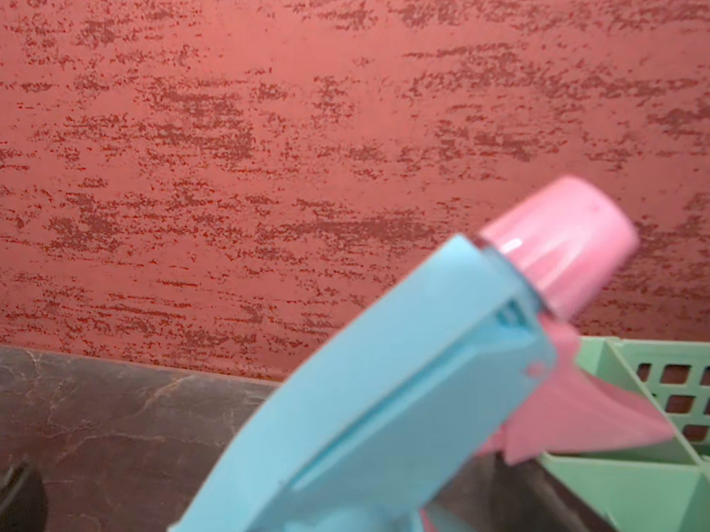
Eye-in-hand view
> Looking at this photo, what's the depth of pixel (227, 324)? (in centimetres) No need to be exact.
40 centimetres
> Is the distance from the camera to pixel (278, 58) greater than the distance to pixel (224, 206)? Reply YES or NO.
NO
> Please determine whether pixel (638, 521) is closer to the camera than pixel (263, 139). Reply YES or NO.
YES
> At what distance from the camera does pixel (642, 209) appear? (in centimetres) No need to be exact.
34 centimetres
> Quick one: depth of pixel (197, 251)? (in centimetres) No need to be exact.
37 centimetres
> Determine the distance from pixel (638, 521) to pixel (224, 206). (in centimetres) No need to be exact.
28 centimetres
